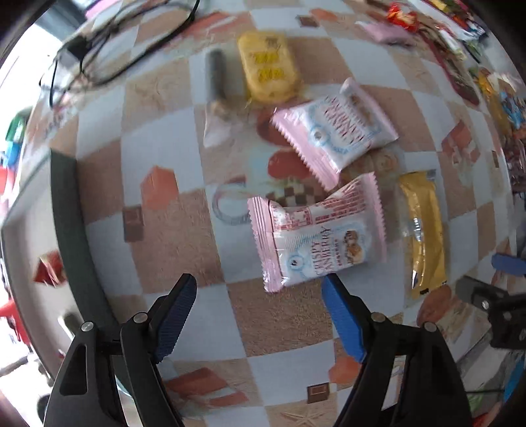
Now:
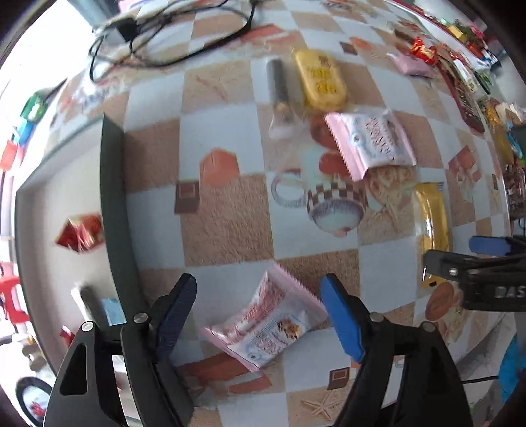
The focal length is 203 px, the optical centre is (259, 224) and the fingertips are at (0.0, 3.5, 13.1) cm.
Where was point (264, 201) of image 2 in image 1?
[206, 220]
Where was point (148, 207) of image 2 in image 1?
[103, 236]
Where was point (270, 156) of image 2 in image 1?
[209, 166]
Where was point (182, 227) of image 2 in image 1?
[133, 255]
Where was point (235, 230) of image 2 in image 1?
[181, 255]
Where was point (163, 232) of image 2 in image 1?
[119, 260]
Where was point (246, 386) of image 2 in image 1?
[224, 400]
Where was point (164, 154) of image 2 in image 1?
[112, 180]
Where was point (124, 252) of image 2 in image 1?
[89, 282]
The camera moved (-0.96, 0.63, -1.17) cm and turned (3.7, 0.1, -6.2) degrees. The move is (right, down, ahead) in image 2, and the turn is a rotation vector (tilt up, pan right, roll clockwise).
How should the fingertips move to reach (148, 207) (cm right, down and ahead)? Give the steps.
Match in image 1: (103, 236)
Lens distortion: too large to triangulate
Estimated depth ≈ 18.2 cm
Right of the camera ≈ -11.2 cm
Down from the camera ≈ -1.8 cm
From the fingertips = (right, down, depth) − fingertips = (-11.2, -1.8, 18.2) − (0.0, 3.5, 13.1) = (-11.2, -5.3, 5.1) cm
Is that point where the fingertips would close? no
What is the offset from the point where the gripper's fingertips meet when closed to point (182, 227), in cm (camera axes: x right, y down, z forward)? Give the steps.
Match in image 1: (133, 255)
Lens distortion: too large to triangulate
Estimated depth ≈ 18.1 cm
Right of the camera ≈ -7.2 cm
Down from the camera ≈ 0.3 cm
From the fingertips = (right, down, depth) − fingertips = (-7.2, 0.3, 18.1) − (0.0, 3.5, 13.1) = (-7.2, -3.2, 5.0) cm
Is that point where the fingertips would close? no
